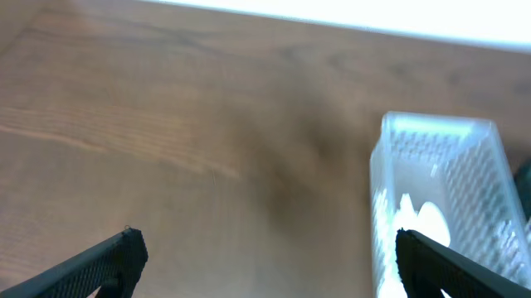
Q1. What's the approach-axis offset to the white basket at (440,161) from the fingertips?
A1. 262 mm

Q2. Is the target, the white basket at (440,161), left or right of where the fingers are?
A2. right

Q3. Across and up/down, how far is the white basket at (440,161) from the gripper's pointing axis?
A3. 244 mm to the right; 109 mm down

